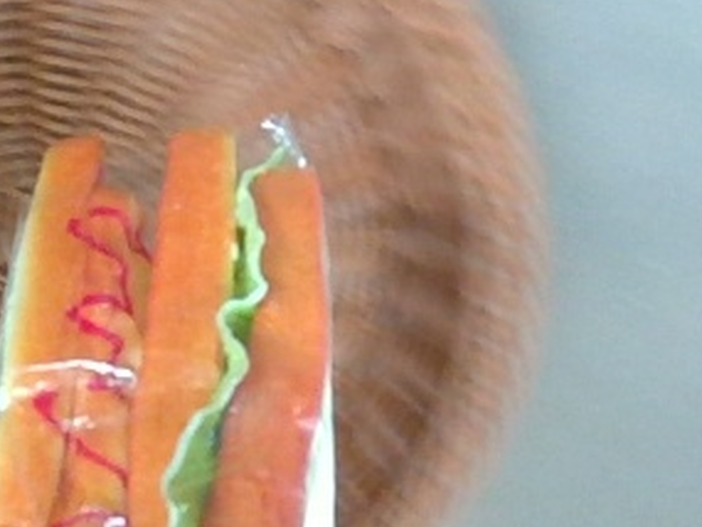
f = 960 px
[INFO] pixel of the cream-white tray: Not in the image
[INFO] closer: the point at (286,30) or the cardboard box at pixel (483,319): Not in frame
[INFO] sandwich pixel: (158,501)
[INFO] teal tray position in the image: Can't see any teal tray
